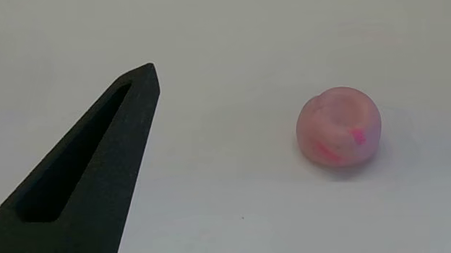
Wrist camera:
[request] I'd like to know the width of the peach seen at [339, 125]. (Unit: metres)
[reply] Around 0.064 meters.
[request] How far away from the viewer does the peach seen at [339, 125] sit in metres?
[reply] Around 0.339 meters.
